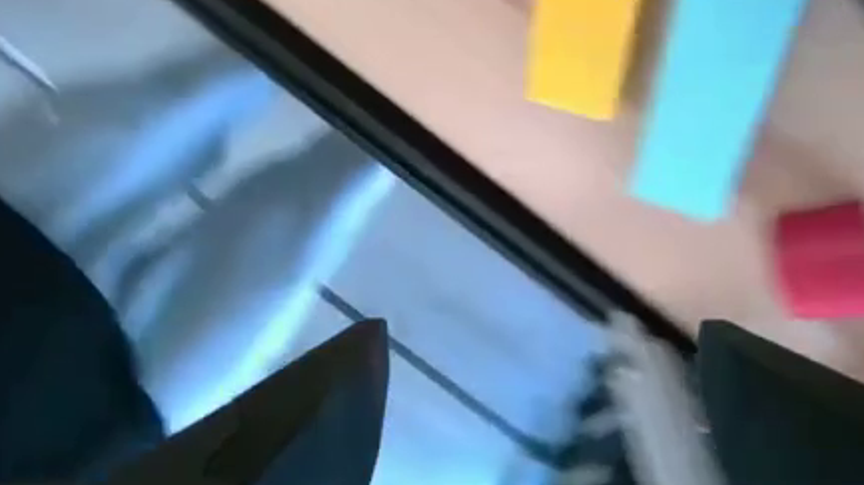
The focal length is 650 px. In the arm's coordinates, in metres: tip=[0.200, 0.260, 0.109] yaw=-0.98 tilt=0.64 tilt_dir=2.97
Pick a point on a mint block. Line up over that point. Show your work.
Mint block: at (719, 64)
Where the gripper would land: (704, 50)
Error right in the image ≈ 0.005 m
Error up in the image ≈ -0.003 m
Image right, in the arm's axes = (cos(yaw), sin(yaw)) = (cos(-0.98), sin(-0.98)) = (0.557, -0.830)
Image up, in the arm's axes = (-sin(yaw), cos(yaw)) = (0.830, 0.557)
Move = error right × image right + error up × image up = 0.005 × (0.557, -0.830) + (-0.003) × (0.830, 0.557) = (0.000, -0.006) m
Goal = tip + move = (0.200, 0.260) + (0.000, -0.006) = (0.200, 0.254) m
Length of the move = √(0.000² + (-0.006)²) = 0.006 m
Lined up before the move (within 0.02 m)? 0.006 < 0.02, so yes
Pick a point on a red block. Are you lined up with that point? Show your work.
Red block: at (833, 258)
Where the gripper would land: (704, 50)
Error right in the image ≈ 0.052 m
Error up in the image ≈ -0.053 m
Image right, in the arm's axes = (cos(yaw), sin(yaw)) = (cos(-0.98), sin(-0.98)) = (0.557, -0.830)
Image up, in the arm's axes = (-sin(yaw), cos(yaw)) = (0.830, 0.557)
Move = error right × image right + error up × image up = 0.052 × (0.557, -0.830) + (-0.053) × (0.830, 0.557) = (-0.015, -0.073) m
Goal = tip + move = (0.200, 0.260) + (-0.015, -0.073) = (0.185, 0.187) m
Length of the move = √((-0.015)² + (-0.073)²) = 0.075 m
Lined up (within 0.02 m)? 0.075 ≥ 0.02, so no
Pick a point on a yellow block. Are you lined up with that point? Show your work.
Yellow block: at (595, 4)
Where the gripper would land: (704, 50)
Error right in the image ≈ -0.031 m
Error up in the image ≈ 0.005 m
Image right, in the arm's axes = (cos(yaw), sin(yaw)) = (cos(-0.98), sin(-0.98)) = (0.557, -0.830)
Image up, in the arm's axes = (-sin(yaw), cos(yaw)) = (0.830, 0.557)
Move = error right × image right + error up × image up = -0.031 × (0.557, -0.830) + 0.005 × (0.830, 0.557) = (-0.013, 0.029) m
Goal = tip + move = (0.200, 0.260) + (-0.013, 0.029) = (0.187, 0.289) m
Length of the move = √((-0.013)² + 0.029²) = 0.032 m
Lined up (within 0.02 m)? 0.032 ≥ 0.02, so no
